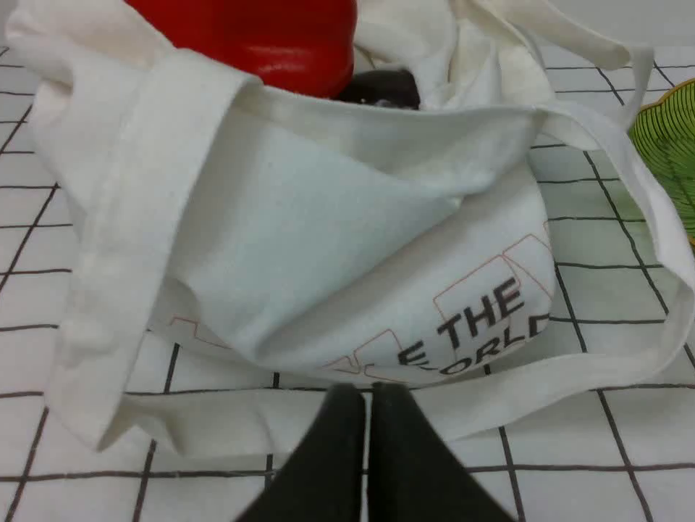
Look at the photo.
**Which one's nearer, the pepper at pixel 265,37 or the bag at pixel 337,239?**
bag

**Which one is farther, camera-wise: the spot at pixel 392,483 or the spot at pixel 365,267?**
spot at pixel 365,267

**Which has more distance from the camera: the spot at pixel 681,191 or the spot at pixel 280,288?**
spot at pixel 681,191

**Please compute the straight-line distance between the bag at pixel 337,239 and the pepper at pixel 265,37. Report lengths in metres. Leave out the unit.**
0.082

